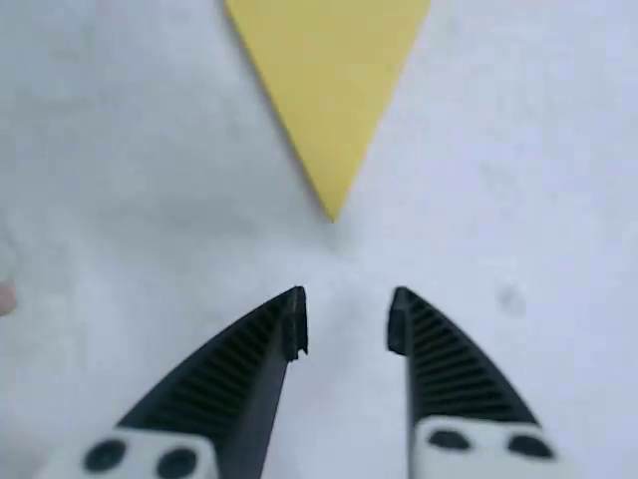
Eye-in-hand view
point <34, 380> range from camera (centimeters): 17.7
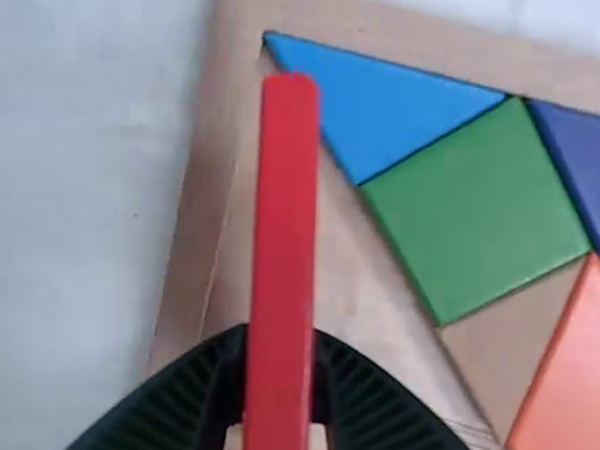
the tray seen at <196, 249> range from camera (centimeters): 13.7
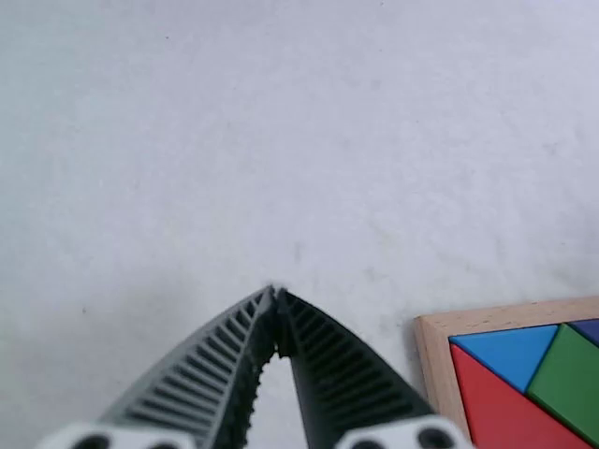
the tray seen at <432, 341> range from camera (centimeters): 16.9
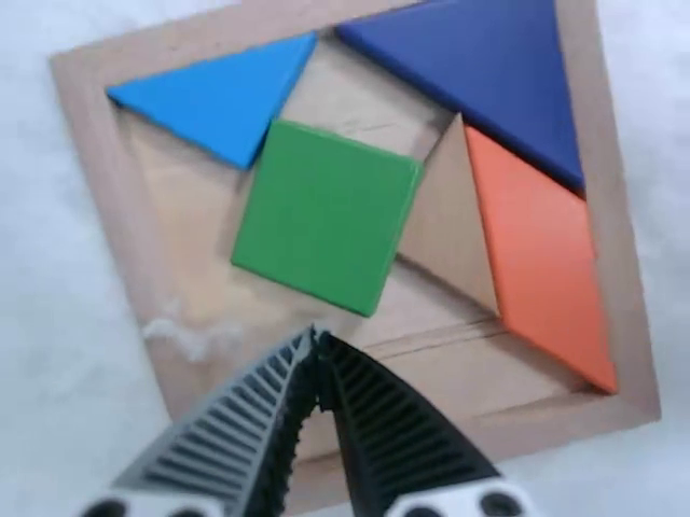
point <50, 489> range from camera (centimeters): 12.9
